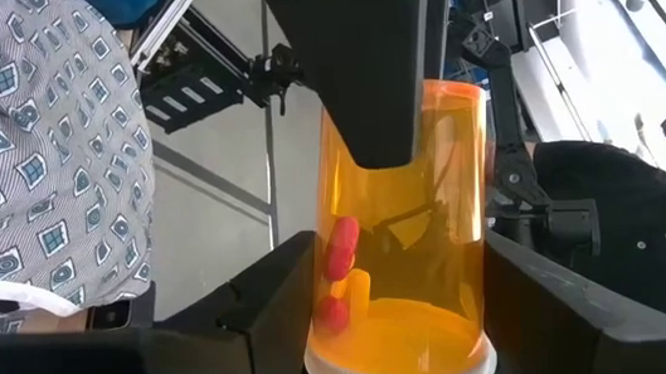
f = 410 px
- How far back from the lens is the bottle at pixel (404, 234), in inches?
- 3.5 inches
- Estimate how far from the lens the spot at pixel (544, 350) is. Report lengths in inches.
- 2.7 inches
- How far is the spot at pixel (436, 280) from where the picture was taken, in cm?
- 8.9 centimeters
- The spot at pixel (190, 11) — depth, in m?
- 0.653 meters
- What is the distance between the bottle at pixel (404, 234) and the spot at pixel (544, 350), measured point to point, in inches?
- 1.4 inches
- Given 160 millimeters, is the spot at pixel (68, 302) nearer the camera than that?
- No
